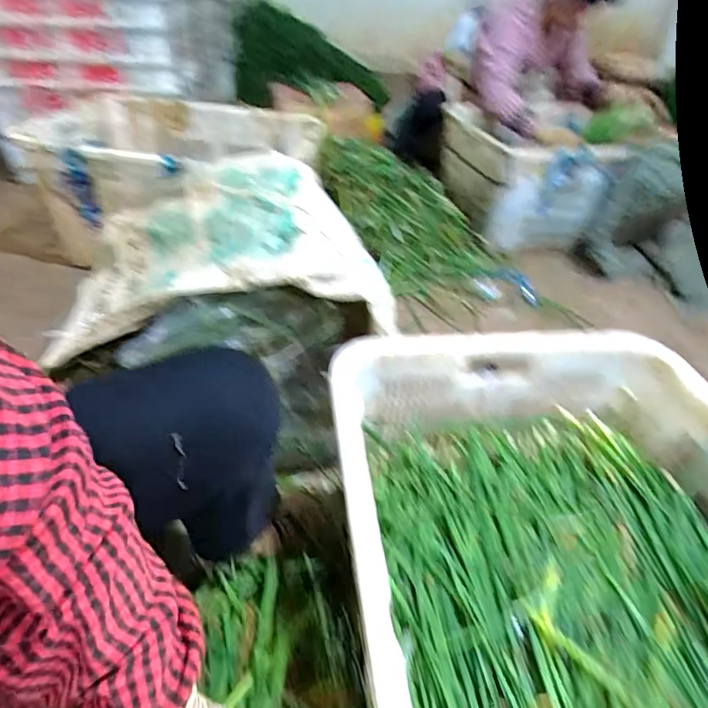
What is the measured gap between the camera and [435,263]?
1368 millimetres

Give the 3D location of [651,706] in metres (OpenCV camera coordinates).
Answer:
(0.286, 0.338, 0.472)

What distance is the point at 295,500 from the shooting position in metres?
0.837

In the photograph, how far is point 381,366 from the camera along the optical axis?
0.634 m

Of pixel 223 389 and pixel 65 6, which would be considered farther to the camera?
pixel 65 6

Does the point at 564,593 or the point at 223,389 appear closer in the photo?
the point at 223,389

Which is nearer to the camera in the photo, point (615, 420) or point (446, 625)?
point (446, 625)

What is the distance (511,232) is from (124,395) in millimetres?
1365

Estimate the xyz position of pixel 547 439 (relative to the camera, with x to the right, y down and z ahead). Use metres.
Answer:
(0.267, 0.117, 0.676)

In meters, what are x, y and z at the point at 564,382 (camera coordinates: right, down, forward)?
(0.292, 0.039, 0.682)

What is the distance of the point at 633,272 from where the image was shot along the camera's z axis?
1.567 metres

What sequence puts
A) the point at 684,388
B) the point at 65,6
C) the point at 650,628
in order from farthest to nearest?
the point at 65,6 > the point at 684,388 > the point at 650,628

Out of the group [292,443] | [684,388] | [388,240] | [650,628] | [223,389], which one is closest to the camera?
[223,389]

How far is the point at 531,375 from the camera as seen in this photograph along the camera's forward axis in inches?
26.73

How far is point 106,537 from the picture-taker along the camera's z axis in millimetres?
316

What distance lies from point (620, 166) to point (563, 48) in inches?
21.82

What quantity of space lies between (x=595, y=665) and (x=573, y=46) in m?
1.814

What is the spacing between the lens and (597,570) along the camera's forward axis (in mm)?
554

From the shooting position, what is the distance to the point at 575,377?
67.8 centimetres

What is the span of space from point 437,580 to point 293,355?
0.397 metres

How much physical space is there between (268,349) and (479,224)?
39.53 inches

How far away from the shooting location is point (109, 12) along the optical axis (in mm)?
1077

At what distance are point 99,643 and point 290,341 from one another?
523mm
